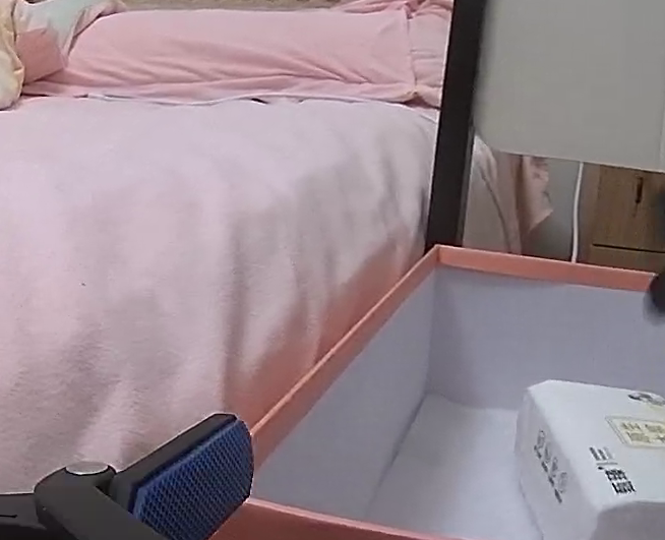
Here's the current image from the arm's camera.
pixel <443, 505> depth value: 39.2 cm
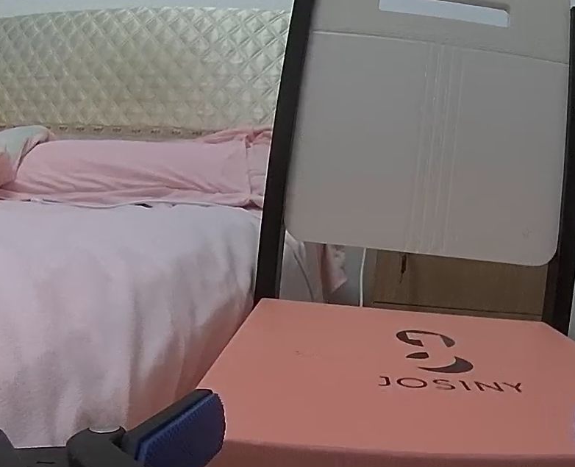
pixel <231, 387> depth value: 29.6 cm
